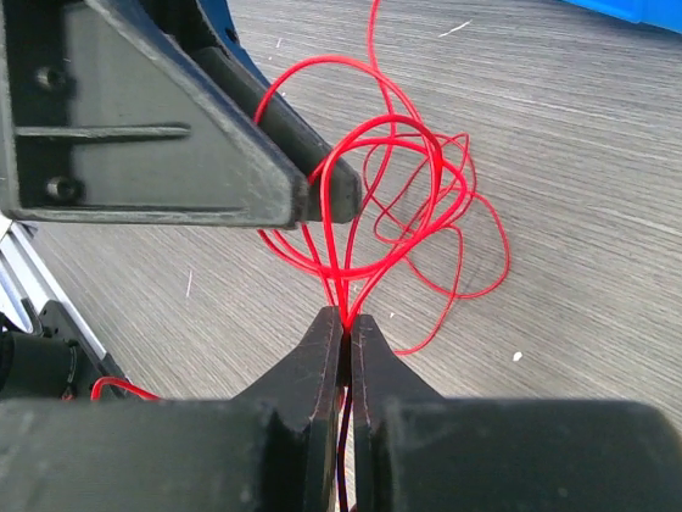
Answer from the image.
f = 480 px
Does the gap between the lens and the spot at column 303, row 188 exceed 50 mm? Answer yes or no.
Yes
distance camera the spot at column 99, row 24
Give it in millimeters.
Around 130 mm
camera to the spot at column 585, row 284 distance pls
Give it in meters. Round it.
Around 0.24 m
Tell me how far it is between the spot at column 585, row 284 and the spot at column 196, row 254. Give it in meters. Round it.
Around 0.31 m
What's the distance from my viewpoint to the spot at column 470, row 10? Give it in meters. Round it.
Around 0.35 m
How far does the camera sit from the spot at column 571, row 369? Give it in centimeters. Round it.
Around 23 cm
